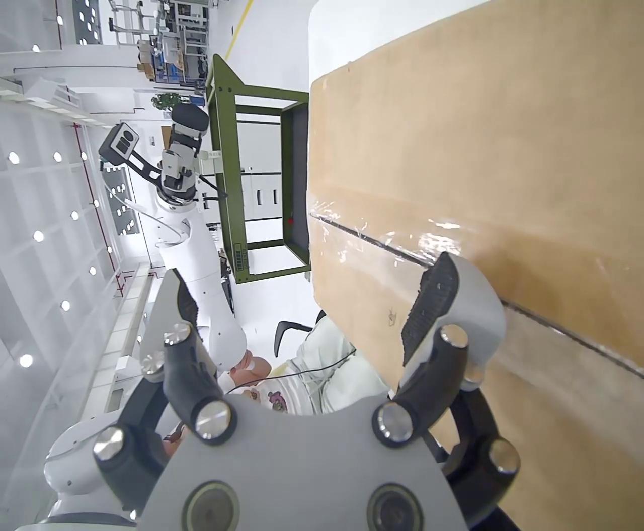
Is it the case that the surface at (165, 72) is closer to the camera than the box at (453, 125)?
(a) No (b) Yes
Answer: a
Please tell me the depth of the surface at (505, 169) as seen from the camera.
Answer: 0.1 m
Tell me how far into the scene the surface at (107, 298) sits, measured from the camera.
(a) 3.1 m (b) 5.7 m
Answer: b
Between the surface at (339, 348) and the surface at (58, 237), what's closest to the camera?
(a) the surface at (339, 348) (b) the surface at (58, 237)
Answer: a
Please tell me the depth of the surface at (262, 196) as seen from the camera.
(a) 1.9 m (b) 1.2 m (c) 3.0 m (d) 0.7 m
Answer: a
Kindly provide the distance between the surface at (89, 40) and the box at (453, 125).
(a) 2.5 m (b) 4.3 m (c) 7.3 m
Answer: c
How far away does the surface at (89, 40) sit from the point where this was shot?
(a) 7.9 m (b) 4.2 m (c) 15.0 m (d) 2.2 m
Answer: b
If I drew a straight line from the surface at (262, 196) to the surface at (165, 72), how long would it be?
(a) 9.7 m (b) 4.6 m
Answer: b
